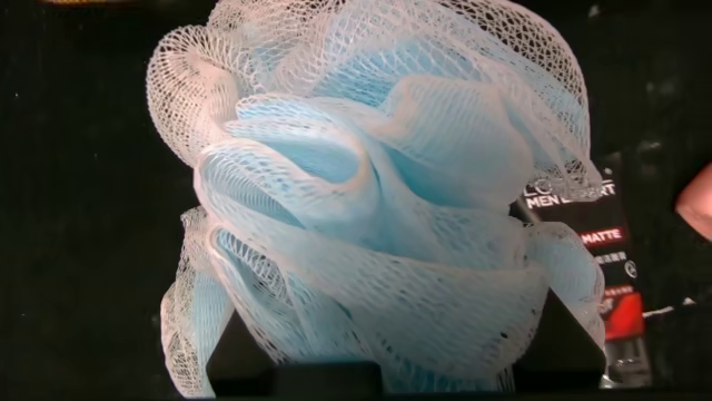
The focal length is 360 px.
Where along the depth axis is the spot at pixel (550,215), counting from the camera?
20.8 centimeters
distance from camera to the sponge at (378,201)?
7.4 centimeters
Based on this photo, what's the distance between the sponge at (378,201) and the spot at pixel (306,55)?
4.2 centimeters
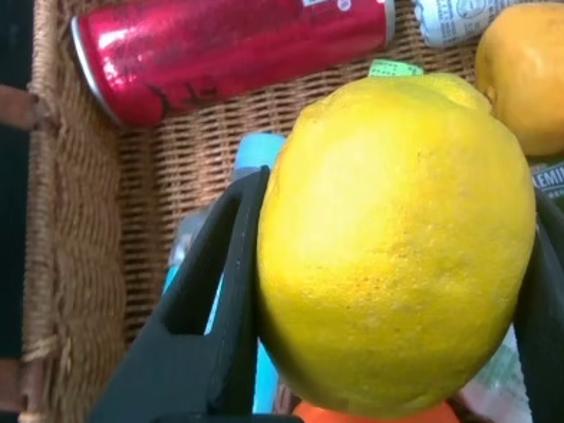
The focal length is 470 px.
Where along the depth axis is the spot at pixel (504,181), counting from the camera?
8.9 centimeters
distance from camera to the yellow lemon at (392,248)?
8.5 centimeters
Based on this photo, what's the distance between the yellow pear at (563,70) and the yellow lemon at (392,248)?
15.7 centimeters
